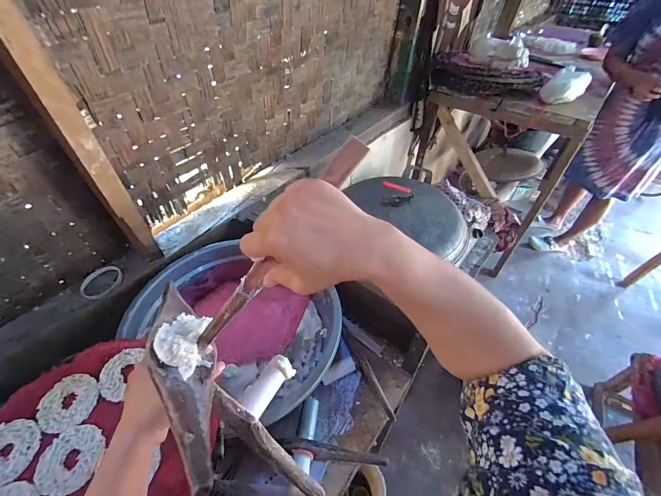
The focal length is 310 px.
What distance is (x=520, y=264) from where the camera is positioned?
1.896 m

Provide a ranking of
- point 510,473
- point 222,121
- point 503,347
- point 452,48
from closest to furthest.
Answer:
point 510,473, point 503,347, point 222,121, point 452,48

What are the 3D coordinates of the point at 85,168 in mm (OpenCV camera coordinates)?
(-454, -148, 562)

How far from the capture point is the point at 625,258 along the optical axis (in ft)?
6.416

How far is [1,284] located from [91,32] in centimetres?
53.8

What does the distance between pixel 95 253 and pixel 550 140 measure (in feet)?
8.701

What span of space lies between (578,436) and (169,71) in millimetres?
897

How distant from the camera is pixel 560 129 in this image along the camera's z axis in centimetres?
122.8

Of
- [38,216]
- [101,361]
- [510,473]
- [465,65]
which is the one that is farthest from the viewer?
[465,65]

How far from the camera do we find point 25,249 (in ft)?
2.070

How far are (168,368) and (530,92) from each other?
159.3cm

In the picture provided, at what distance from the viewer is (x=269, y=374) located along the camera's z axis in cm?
43.2

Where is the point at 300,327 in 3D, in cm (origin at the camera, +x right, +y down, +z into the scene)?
(-6.8, 17.4, 67.3)

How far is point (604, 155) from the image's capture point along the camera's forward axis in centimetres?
154.7

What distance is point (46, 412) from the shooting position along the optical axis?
46.3 cm

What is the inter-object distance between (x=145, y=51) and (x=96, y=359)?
61.5 cm

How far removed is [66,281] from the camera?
2.367 feet

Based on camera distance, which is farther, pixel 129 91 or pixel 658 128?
pixel 658 128

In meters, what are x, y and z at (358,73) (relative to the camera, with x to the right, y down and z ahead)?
(0.114, -0.713, 1.260)

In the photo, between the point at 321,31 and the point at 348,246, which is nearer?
the point at 348,246

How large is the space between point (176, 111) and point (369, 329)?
0.724 m

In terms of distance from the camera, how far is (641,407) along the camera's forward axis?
1109mm

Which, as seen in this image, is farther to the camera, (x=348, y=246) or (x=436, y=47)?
(x=436, y=47)
